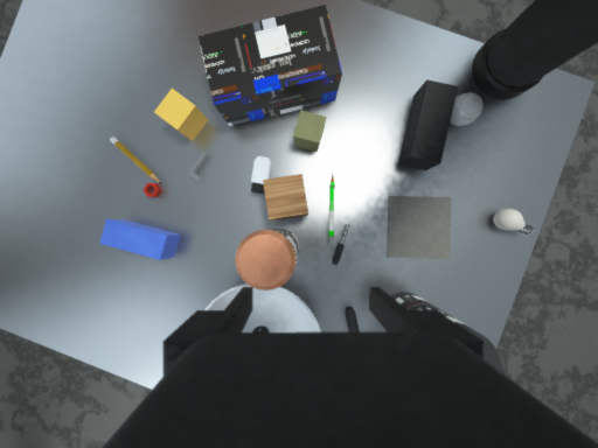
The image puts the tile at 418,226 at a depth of 317 mm.
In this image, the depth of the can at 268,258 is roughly 189 mm.
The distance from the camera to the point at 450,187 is 319 mm.
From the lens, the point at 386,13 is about 325 mm away.
